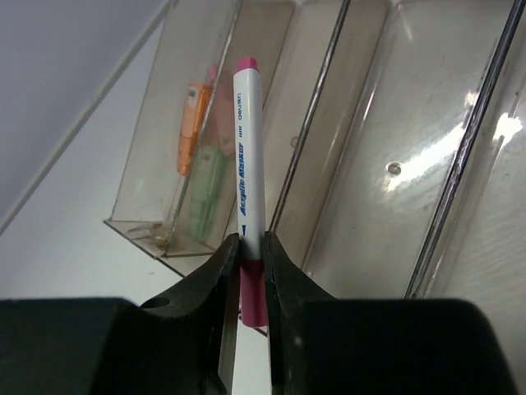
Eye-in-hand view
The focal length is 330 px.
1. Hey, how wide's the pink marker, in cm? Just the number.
1.2
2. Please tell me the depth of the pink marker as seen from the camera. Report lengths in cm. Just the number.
14.8
